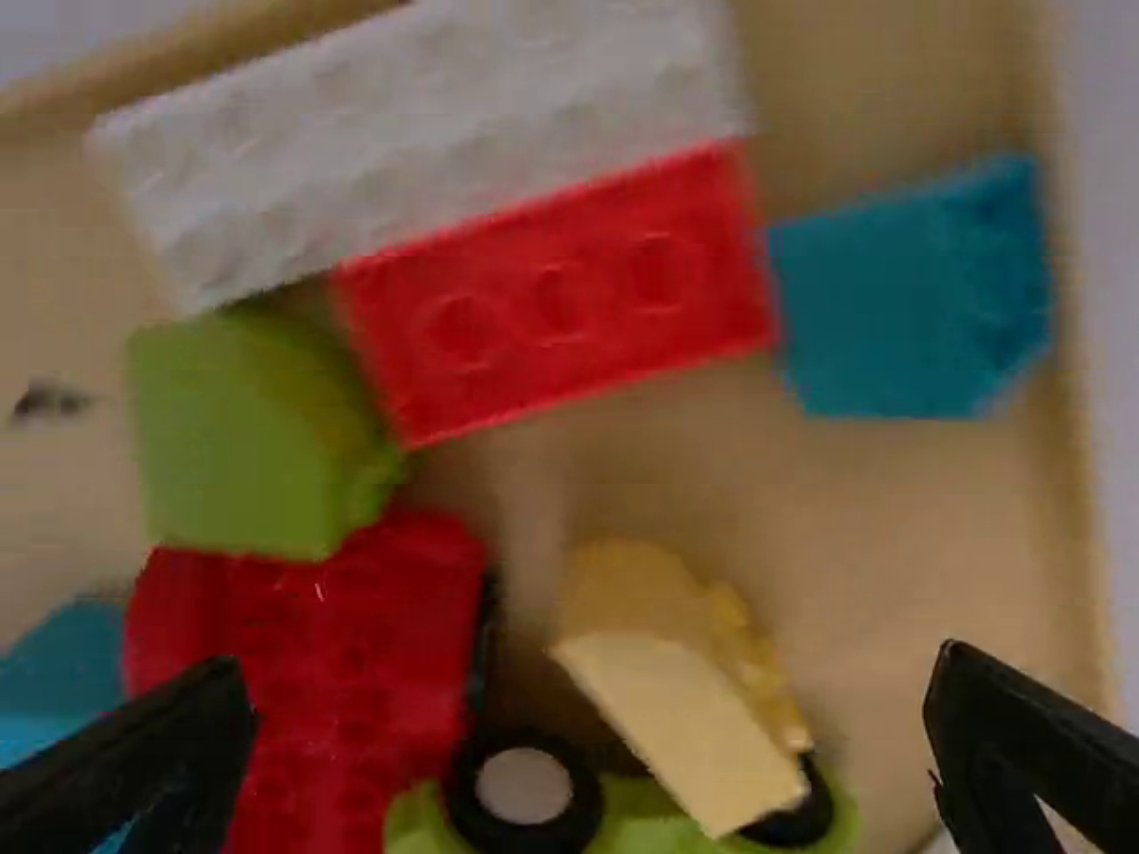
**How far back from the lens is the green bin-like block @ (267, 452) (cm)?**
10.4 centimetres

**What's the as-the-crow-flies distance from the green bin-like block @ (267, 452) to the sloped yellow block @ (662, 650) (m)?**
0.069 metres

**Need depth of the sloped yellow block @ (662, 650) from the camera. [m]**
0.113 metres

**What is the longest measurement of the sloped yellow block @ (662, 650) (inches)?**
2.3 inches

